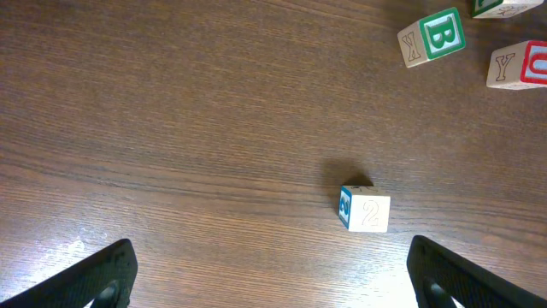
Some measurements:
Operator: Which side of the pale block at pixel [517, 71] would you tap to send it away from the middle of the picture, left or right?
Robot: left
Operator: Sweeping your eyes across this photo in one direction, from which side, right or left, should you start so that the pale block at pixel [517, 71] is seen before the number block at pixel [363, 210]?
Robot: right
